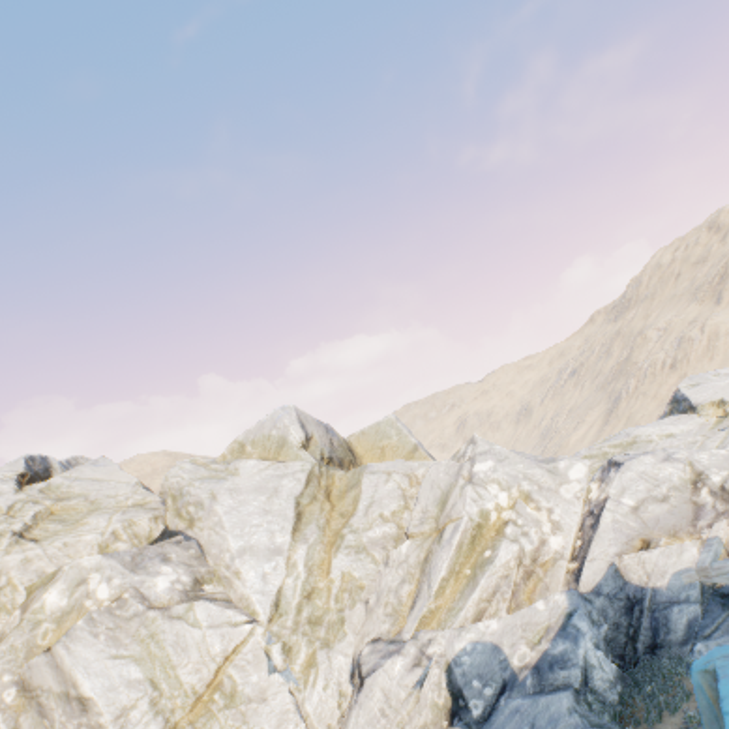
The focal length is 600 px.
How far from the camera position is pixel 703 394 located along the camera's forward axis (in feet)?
87.8

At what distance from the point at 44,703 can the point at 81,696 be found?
1.80 metres

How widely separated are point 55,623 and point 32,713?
3003mm

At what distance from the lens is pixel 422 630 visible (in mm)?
17095

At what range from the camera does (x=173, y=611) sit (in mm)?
21361

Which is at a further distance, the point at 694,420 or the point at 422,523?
the point at 694,420

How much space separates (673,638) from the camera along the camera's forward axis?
14.0 m

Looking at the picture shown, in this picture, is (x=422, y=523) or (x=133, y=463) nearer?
(x=422, y=523)

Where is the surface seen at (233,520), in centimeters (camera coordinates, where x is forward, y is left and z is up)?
(2377, 506, -632)

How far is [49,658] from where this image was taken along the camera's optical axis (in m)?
20.9

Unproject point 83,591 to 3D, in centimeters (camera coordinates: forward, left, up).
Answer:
(2267, 1032, -861)

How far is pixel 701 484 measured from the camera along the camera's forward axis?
675 inches

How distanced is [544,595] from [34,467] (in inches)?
1081

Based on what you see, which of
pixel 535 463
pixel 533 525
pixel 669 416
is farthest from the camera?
pixel 669 416

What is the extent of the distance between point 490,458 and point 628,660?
840 cm

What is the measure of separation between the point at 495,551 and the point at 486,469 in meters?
3.63

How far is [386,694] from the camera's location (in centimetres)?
1641

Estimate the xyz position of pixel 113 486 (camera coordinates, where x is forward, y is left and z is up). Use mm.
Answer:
(29238, 11648, -6011)

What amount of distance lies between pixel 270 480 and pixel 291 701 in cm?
907

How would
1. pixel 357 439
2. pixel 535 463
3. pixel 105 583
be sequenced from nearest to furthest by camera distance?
pixel 535 463 → pixel 105 583 → pixel 357 439

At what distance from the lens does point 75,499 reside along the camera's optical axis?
28270 mm

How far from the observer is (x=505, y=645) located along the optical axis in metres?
14.9
